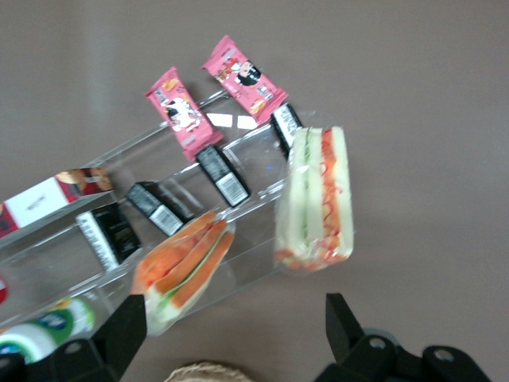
What's the left-right, up-down, front-back correction to get the jaws on the sandwich near <317, 201>, in centimetres? Answer in a sentence.
=> Go 5.8 centimetres to the right, 3.3 centimetres up and 9.9 centimetres forward.
